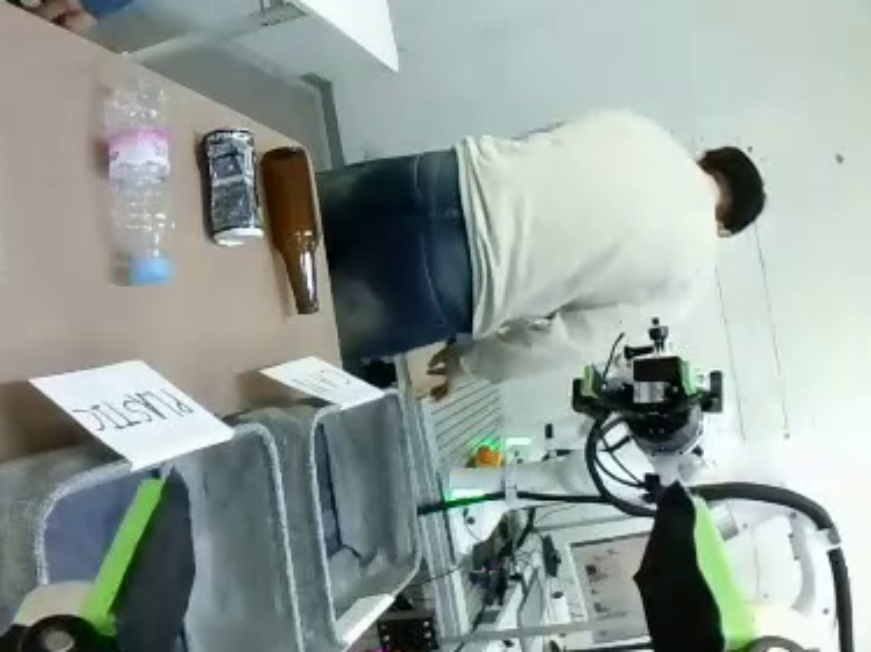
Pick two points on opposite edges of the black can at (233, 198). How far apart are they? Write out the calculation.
Physical size ≈ 11.1 cm
Edge pixels: (227, 128), (237, 244)
Size in pixels = √((237 - 227)² + (244 - 128)²) = 116 px
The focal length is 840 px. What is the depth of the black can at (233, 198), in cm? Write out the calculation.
Depth = focal length · physical size / size in pixels = 840 · 11.1 / 116 = 80.4 cm
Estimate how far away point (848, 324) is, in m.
2.42
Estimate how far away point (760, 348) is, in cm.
255.2
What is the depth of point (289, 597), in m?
0.66
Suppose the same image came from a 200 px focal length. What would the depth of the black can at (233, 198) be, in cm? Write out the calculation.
Depth = focal length · physical size / size in pixels = 200 · 11.1 / 116 = 19.1 cm
